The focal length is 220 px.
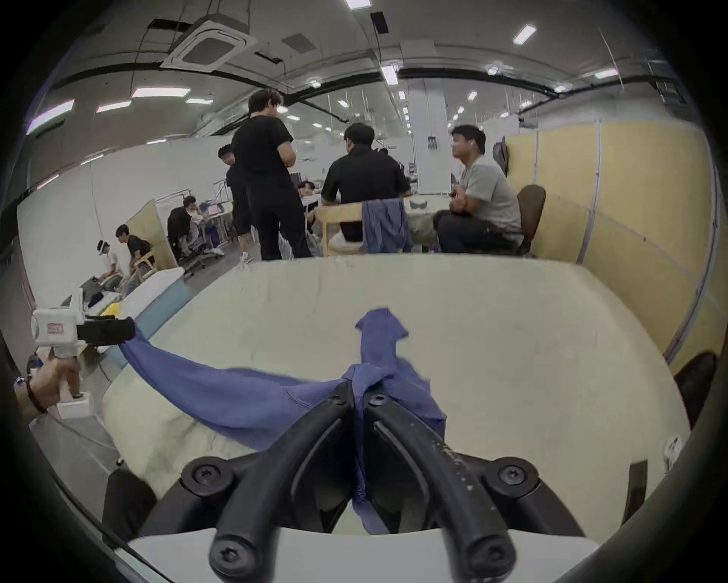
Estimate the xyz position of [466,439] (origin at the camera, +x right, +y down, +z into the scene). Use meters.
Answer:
(0.176, 0.254, 0.288)

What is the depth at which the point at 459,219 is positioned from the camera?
1.138 meters

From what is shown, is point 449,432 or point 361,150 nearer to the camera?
point 449,432

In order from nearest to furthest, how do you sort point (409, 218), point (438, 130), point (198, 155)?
point (409, 218), point (198, 155), point (438, 130)

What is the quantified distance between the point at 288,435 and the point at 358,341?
0.485 metres

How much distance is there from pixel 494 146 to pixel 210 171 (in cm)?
627.4

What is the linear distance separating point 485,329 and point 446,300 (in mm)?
164

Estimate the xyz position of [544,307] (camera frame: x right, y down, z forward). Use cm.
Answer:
(57.3, 4.8, 52.7)

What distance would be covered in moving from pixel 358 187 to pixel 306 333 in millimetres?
944

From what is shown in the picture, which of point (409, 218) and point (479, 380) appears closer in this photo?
point (479, 380)

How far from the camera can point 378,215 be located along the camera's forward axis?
1113 mm

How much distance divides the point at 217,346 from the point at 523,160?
119.16 inches

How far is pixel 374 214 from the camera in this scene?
1106 mm

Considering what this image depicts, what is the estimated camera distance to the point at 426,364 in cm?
44.8

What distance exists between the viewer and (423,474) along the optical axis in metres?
0.049

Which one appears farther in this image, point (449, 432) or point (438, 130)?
point (438, 130)

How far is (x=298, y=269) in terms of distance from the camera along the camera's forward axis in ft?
3.239

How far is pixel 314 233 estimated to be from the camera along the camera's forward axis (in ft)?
7.230

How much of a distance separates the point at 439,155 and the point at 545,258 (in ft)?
16.105

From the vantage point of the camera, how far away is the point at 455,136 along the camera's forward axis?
102.4 cm

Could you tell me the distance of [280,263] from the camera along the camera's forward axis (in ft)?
3.573

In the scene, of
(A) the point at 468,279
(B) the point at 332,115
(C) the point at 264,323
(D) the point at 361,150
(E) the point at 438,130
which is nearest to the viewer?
(C) the point at 264,323

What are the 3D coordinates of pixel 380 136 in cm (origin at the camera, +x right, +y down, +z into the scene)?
(56.3, -531.7, 609.4)
